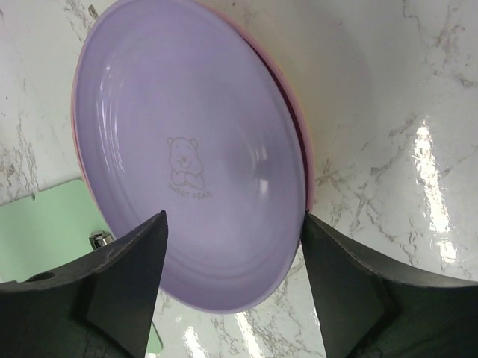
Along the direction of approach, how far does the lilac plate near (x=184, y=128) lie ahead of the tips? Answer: about 7.6cm
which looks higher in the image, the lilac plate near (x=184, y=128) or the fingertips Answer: the lilac plate near (x=184, y=128)
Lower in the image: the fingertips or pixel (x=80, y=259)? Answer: pixel (x=80, y=259)
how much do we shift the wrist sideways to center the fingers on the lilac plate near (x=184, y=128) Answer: left: 3.4cm
